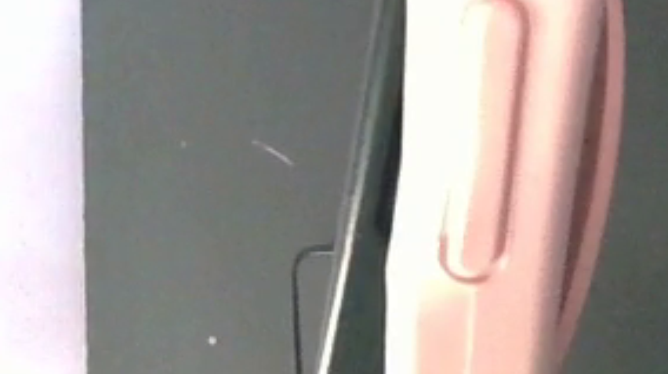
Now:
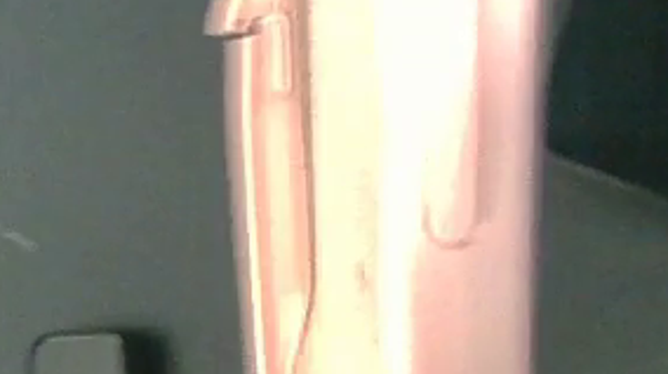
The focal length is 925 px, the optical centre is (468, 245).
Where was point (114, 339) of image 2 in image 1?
hidden
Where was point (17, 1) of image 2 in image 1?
out of view
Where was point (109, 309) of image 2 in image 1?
hidden
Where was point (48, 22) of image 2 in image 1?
out of view
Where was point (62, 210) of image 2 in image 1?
[315, 124]
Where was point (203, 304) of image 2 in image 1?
hidden
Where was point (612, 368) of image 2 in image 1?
out of view
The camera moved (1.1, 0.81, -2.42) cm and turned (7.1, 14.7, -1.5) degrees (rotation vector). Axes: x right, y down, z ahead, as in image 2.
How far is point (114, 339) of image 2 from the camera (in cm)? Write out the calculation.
In image 1: hidden, so can't triangulate
Depth ~ 35.4 cm
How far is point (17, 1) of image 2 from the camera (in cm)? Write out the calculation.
In image 1: out of view, so can't triangulate
Depth ~ 43.5 cm
